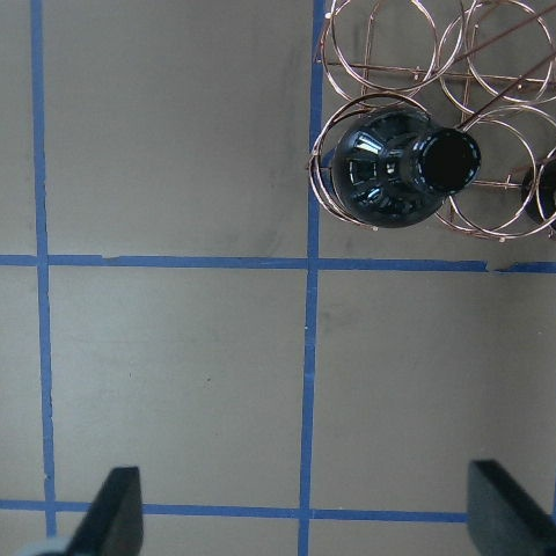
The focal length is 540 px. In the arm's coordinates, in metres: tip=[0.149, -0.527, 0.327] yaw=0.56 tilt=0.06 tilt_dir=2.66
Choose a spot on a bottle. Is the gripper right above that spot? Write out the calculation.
Bottle: at (399, 162)
Where the gripper would land: (285, 318)
Gap right in the picture ≈ 0.055 m
Gap up in the picture ≈ 0.106 m
Picture right, in the arm's axes = (cos(yaw), sin(yaw)) = (cos(0.56), sin(0.56)) = (0.847, 0.531)
Picture up, in the arm's axes = (-sin(yaw), cos(yaw)) = (-0.531, 0.847)
Move = gap right × picture right + gap up × picture up = 0.055 × (0.847, 0.531) + 0.106 × (-0.531, 0.847) = (-0.010, 0.119) m
Target = tip + move = (0.149, -0.527) + (-0.010, 0.119) = (0.139, -0.408) m
Distance to move = √((-0.010)² + 0.119²) = 0.119 m
Lined up (within 0.02 m)? 0.119 ≥ 0.02, so no
